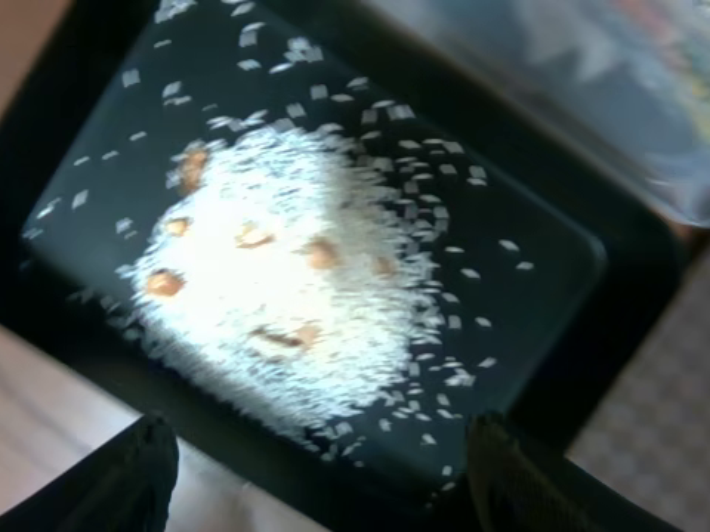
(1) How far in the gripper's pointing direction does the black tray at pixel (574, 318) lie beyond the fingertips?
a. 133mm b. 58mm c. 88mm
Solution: a
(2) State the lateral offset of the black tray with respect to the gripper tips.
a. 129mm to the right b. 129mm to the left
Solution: a
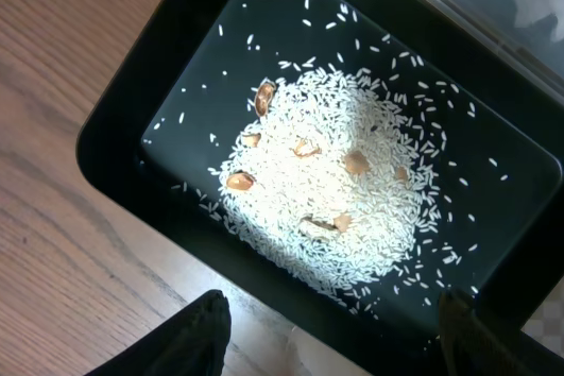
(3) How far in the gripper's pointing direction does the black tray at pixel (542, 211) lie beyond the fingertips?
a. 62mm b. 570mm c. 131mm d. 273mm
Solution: c
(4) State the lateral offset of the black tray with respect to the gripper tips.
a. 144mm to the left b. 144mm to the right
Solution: b
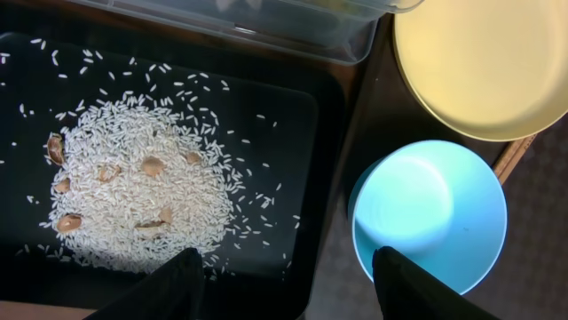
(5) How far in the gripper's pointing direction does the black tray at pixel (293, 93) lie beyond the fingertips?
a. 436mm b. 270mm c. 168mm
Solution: c
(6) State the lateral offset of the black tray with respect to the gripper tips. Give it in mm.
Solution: 6mm to the right
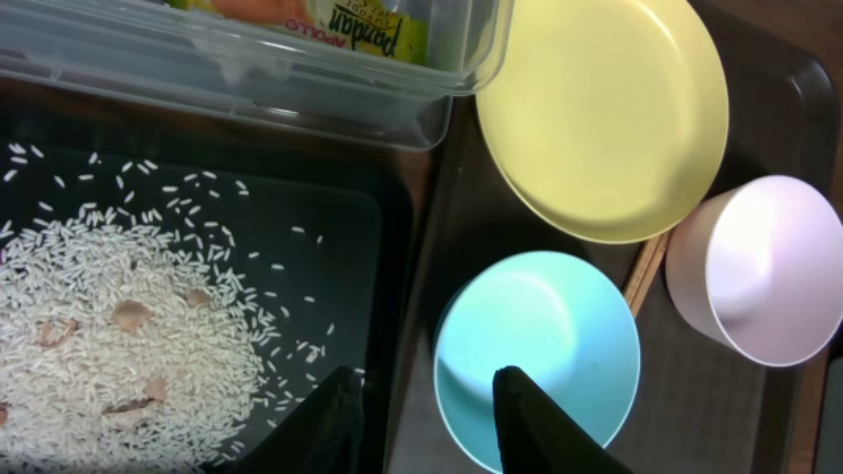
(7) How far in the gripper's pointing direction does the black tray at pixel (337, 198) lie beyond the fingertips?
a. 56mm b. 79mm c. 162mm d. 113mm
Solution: c
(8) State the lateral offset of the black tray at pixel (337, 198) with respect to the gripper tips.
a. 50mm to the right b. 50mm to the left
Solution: b
